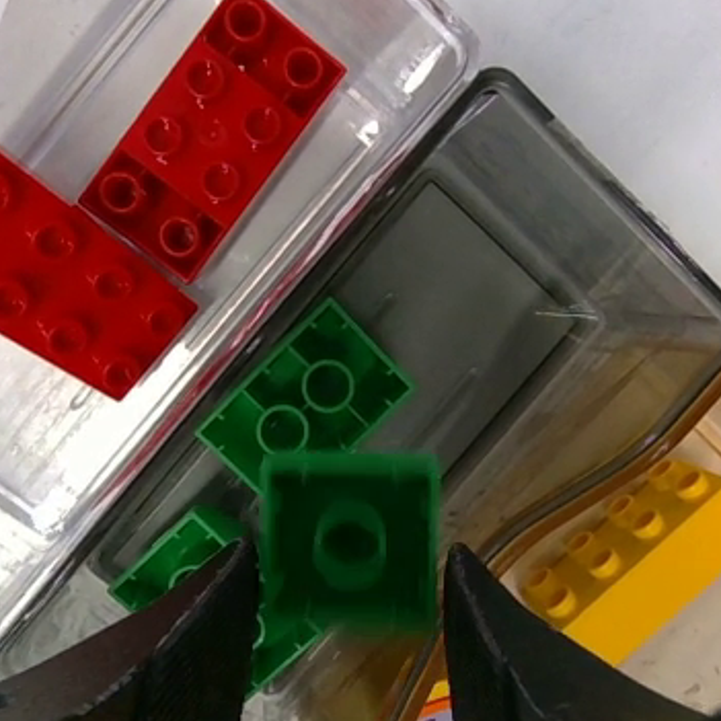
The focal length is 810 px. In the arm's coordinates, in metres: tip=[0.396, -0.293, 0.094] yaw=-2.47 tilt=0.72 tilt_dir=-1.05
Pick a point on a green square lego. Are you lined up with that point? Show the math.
Green square lego: pixel (348, 557)
Going straight down, the gripper lands at: (347, 554)
Error right in the image: about 0.000 m
Error up in the image: about 0.001 m
Image right, in the arm's axes = (cos(yaw), sin(yaw)) = (cos(-2.47), sin(-2.47)) = (-0.783, -0.622)
Image up, in the arm's axes = (-sin(yaw), cos(yaw)) = (0.622, -0.783)
Move = error right * image right + error up * image up = 0.000 * (-0.783, -0.622) + 0.001 * (0.622, -0.783) = (0.001, -0.001) m
Target = tip + move = (0.396, -0.293) + (0.001, -0.001) = (0.397, -0.294) m
Length of the move = sqrt(0.001^2 + (-0.001)^2) = 0.001 m
Lined up (within 0.02 m)? 0.001 < 0.02, so yes
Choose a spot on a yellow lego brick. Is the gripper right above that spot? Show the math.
Yellow lego brick: pixel (625, 576)
Going straight down, the gripper lands at: (347, 554)
Error right in the image: about 0.079 m
Error up in the image: about -0.024 m
Image right, in the arm's axes = (cos(yaw), sin(yaw)) = (cos(-2.47), sin(-2.47)) = (-0.783, -0.622)
Image up, in the arm's axes = (-sin(yaw), cos(yaw)) = (0.622, -0.783)
Move = error right * image right + error up * image up = 0.079 * (-0.783, -0.622) + (-0.024) * (0.622, -0.783) = (-0.077, -0.030) m
Target = tip + move = (0.396, -0.293) + (-0.077, -0.030) = (0.319, -0.323) m
Length of the move = sqrt((-0.077)^2 + (-0.030)^2) = 0.083 m
Lined up (within 0.02 m)? 0.083 >= 0.02, so no
